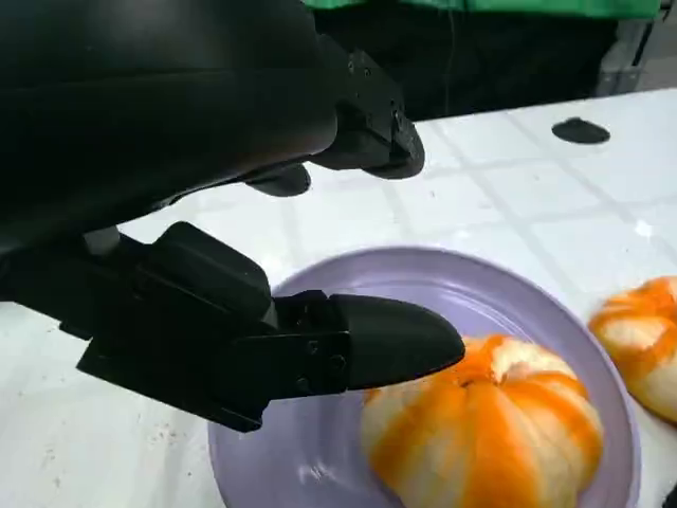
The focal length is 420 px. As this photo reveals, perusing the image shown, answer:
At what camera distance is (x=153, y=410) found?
22.9 centimetres

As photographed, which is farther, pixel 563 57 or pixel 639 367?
pixel 563 57

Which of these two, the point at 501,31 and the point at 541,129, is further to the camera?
the point at 501,31

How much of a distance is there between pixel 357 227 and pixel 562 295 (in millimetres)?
159

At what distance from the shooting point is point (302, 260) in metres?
0.316

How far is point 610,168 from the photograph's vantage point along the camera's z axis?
1.273 ft

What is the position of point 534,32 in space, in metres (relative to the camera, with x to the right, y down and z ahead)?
(0.296, -0.349, 0.641)

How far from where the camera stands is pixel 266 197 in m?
0.387

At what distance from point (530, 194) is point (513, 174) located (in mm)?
36

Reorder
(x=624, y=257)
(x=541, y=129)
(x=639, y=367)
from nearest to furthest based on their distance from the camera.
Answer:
(x=639, y=367) < (x=624, y=257) < (x=541, y=129)

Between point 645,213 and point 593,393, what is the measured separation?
21.5cm

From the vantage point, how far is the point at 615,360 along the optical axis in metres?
0.212

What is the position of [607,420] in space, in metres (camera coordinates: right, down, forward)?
(0.116, 0.073, 0.182)

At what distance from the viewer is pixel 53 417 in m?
0.228

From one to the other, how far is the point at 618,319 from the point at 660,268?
104 mm

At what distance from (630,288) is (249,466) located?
0.855 feet

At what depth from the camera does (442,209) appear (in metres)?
0.355

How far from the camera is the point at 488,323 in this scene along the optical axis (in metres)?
0.245

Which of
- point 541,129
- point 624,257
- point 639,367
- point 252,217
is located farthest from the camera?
point 541,129

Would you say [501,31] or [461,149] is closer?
[461,149]

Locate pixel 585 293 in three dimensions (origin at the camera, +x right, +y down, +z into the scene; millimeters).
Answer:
(159, 25, 273)

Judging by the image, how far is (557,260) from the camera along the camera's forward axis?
299mm

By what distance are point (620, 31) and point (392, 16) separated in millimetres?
367
